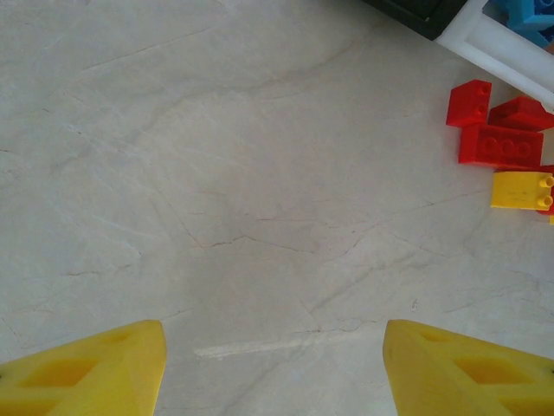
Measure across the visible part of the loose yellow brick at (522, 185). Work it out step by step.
Real size: about 3.2 cm
Opposite edges: (522, 172), (522, 209)
Size in pixels = 209 - 172 = 37 px
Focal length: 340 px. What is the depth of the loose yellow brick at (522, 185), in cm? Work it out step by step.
Distance from the camera = focal length * real size / size in pixels = 340 * 3.2 / 37 = 29.4 cm
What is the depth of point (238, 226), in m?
0.274
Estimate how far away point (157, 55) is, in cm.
25.9
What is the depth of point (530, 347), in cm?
32.1
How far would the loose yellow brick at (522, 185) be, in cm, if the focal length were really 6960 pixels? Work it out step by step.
Distance from the camera = focal length * real size / size in pixels = 6960 * 3.2 / 37 = 601.9 cm
